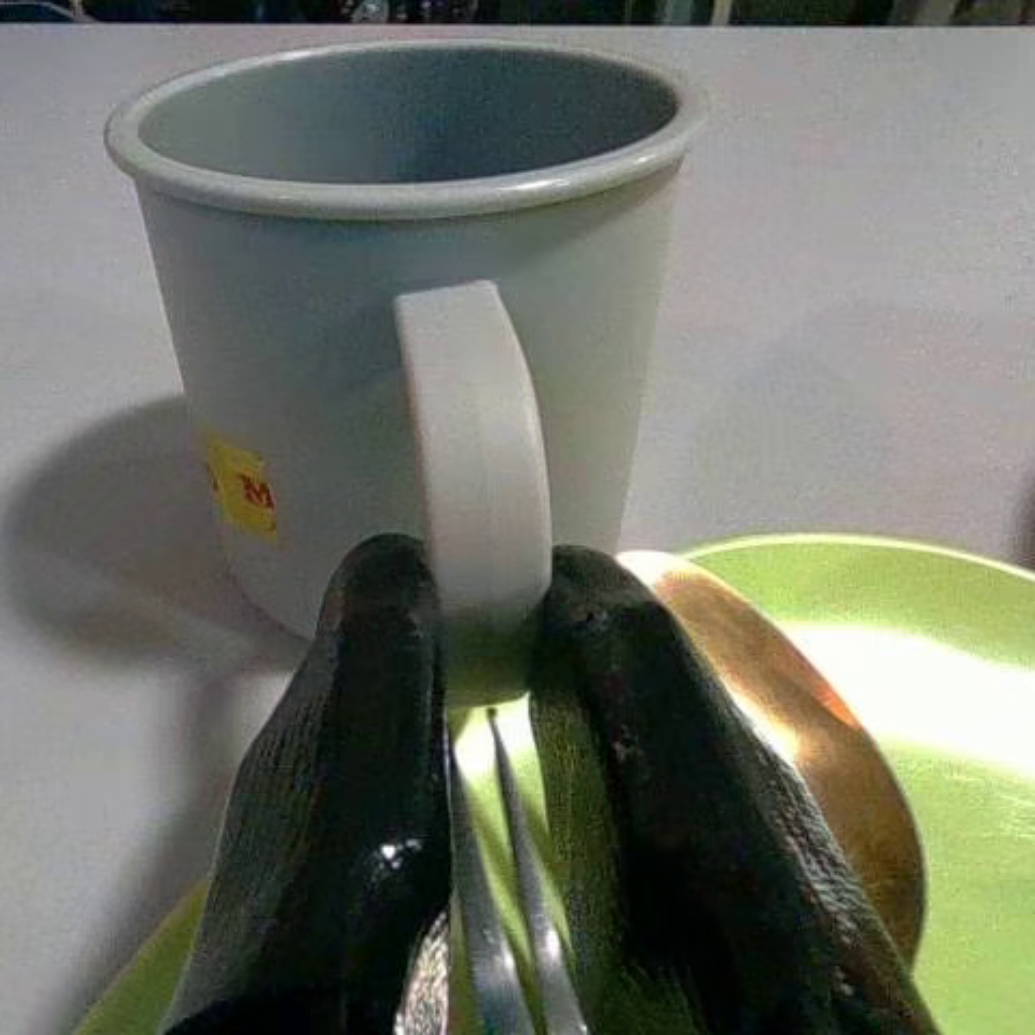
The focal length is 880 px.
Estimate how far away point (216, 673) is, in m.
0.144
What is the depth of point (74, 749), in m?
0.133
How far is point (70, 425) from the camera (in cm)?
19.6
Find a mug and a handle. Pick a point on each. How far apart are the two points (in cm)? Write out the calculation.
Mug: at (406, 236), depth ≈ 10.0 cm
Handle: at (484, 468), depth ≈ 8.4 cm
Gap in the image plane ≈ 2.9 cm
Depth gap = 10.0 − 8.4 = 1.6 cm
Straight-line distance = √(gap in the image plane² + depth gap²) = √(2.9² + 1.6²) = 3.3 cm
